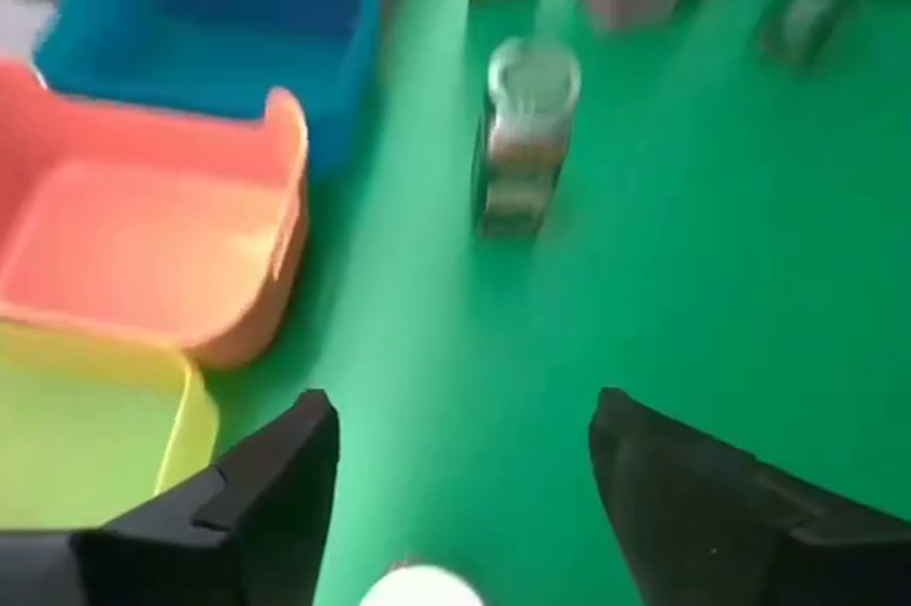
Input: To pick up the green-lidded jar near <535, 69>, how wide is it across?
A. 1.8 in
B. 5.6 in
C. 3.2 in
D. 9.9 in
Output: A
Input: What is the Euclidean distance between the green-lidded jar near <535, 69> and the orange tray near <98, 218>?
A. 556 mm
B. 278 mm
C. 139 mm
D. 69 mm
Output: B
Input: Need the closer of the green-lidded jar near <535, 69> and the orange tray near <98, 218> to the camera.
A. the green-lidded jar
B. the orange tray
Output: A
